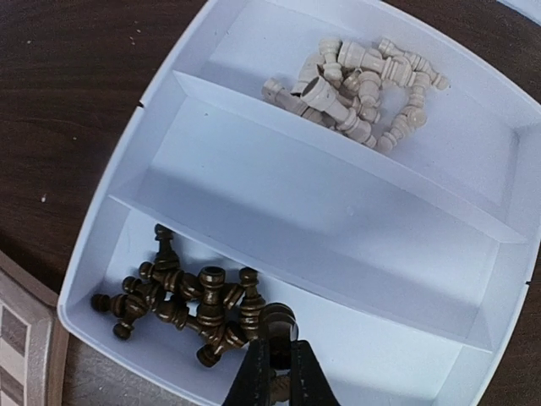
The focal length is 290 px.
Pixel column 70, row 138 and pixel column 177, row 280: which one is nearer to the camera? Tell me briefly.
Pretty sure it's pixel column 177, row 280.
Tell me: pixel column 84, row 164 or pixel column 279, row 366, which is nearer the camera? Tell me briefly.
The nearer one is pixel column 279, row 366.
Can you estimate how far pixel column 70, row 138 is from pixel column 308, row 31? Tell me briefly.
I get 19.7 centimetres.
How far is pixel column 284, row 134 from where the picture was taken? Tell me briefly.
That's 17.6 centimetres.
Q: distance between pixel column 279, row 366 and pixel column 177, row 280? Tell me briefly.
That's roughly 9.0 centimetres.
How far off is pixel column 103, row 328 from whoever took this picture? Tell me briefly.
About 14.0 centimetres from the camera.
